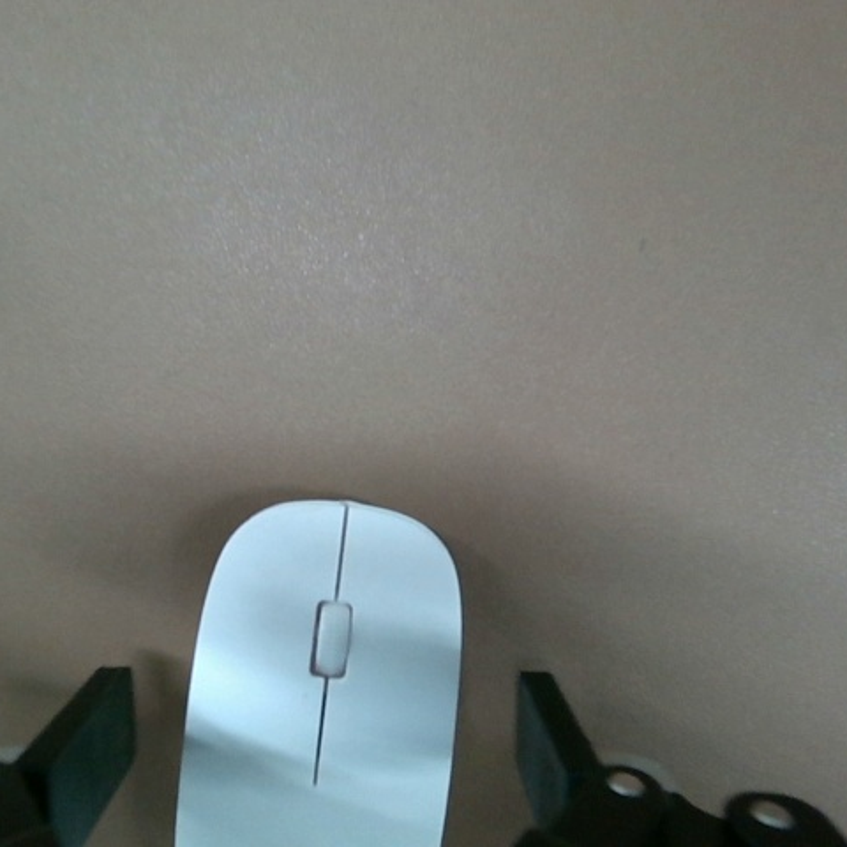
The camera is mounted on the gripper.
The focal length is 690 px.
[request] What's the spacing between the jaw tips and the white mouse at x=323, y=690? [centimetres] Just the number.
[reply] 2.4
